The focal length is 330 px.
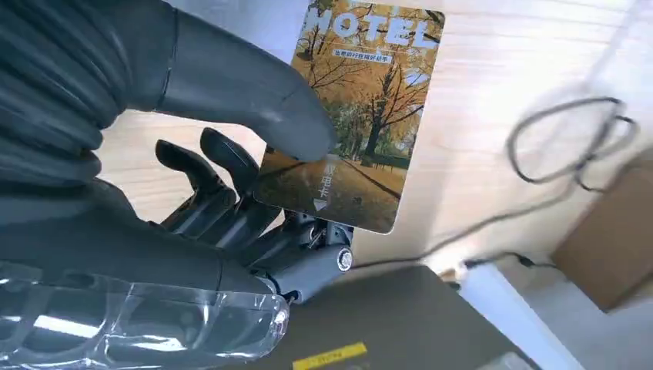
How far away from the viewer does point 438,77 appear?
1.025 feet

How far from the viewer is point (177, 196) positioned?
328mm
